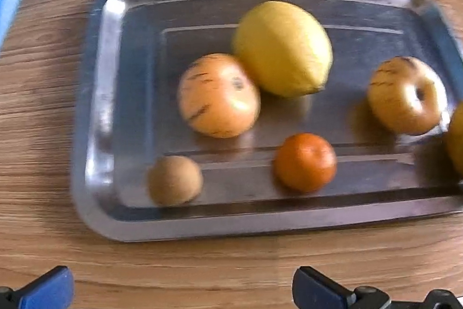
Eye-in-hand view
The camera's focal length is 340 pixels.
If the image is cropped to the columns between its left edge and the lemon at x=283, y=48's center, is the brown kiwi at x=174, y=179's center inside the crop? yes
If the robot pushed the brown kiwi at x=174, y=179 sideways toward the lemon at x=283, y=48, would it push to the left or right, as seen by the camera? right
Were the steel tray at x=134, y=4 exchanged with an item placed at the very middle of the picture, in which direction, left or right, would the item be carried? left
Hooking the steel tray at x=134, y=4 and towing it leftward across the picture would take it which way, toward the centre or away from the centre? away from the centre
